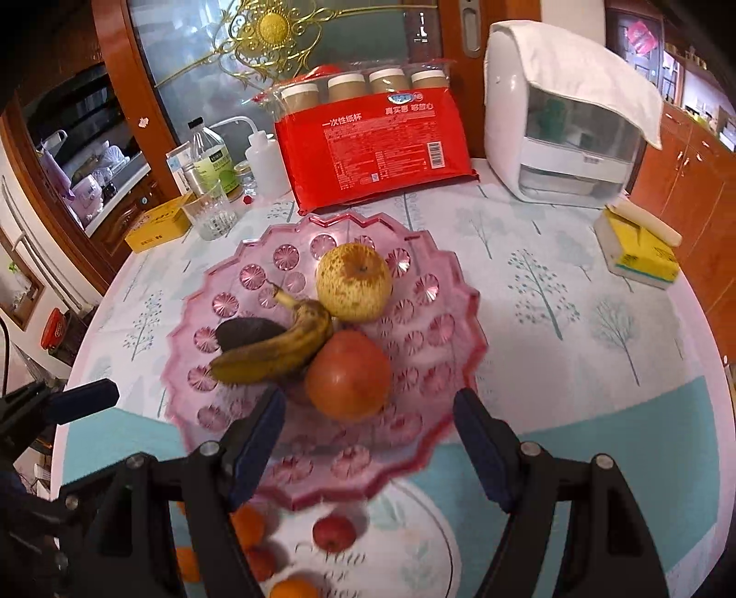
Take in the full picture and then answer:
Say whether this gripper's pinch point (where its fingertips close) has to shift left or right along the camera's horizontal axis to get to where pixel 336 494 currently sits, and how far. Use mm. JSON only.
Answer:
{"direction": "left", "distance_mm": 20}

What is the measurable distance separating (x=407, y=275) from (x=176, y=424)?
24.4 cm

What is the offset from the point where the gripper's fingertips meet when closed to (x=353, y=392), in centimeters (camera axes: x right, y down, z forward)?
(-1.2, 1.6, 6.0)

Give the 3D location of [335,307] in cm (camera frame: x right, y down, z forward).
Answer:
(-2.9, -0.8, 23.7)

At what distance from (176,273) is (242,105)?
380 millimetres

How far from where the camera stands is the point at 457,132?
35.2cm

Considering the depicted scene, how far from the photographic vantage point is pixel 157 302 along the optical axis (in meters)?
0.360

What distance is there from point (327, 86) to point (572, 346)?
0.459 m

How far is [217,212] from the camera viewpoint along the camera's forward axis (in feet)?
1.313

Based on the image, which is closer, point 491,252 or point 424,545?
point 424,545

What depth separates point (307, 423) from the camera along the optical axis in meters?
0.222

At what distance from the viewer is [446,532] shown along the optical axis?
6.53 inches

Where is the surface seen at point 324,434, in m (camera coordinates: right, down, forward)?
(-0.035, 0.094, 0.210)

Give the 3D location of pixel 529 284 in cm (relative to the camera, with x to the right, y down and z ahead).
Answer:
(18.5, -3.7, 28.7)

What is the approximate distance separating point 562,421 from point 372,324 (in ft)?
0.672

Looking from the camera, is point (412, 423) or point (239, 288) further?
point (239, 288)

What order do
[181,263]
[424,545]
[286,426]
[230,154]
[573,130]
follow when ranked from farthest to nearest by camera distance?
[230,154] > [181,263] > [573,130] > [286,426] > [424,545]

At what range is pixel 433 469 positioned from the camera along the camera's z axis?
0.651 ft

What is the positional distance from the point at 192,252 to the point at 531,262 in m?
0.528

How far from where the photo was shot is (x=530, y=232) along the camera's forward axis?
335 mm

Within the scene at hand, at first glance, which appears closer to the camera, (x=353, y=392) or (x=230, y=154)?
(x=353, y=392)

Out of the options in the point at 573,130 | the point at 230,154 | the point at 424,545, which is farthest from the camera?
the point at 230,154

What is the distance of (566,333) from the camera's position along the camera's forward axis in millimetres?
245

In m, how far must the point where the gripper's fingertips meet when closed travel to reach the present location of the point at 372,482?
0.059

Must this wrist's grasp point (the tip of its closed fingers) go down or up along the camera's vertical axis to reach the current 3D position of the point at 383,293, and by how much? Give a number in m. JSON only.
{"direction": "up", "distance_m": 0.056}

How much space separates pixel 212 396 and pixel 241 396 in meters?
0.028

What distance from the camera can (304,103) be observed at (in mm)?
301
